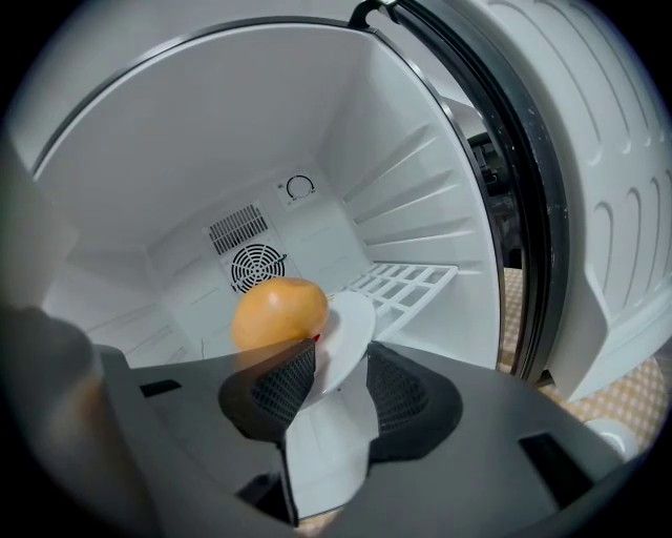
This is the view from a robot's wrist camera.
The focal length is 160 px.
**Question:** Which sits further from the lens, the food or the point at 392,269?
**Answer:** point at 392,269

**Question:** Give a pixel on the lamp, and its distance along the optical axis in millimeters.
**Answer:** not in this picture

